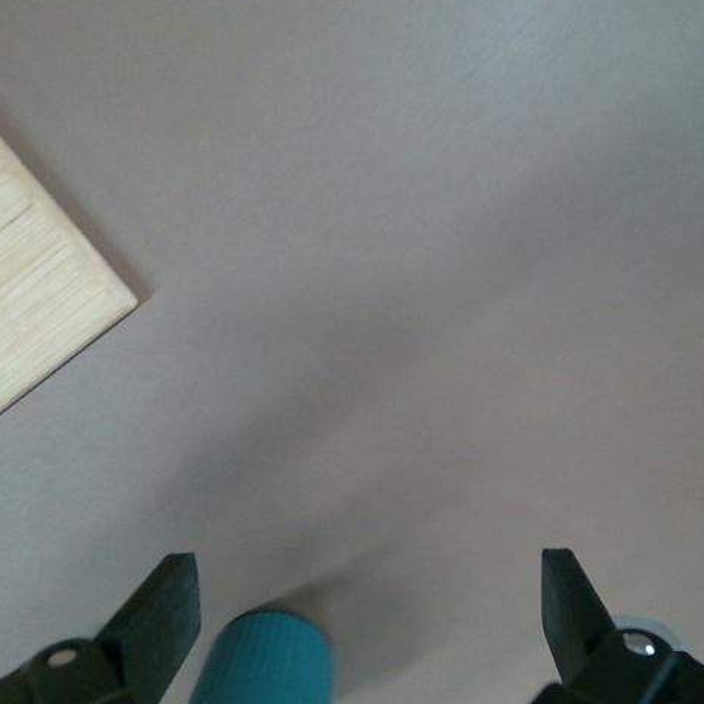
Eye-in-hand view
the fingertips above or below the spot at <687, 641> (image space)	above
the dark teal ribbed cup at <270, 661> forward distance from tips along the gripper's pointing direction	12.7 centimeters
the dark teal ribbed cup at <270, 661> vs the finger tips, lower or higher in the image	lower
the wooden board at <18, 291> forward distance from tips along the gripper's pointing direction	13.5 centimeters
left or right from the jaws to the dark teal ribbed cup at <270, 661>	left
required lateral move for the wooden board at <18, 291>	left
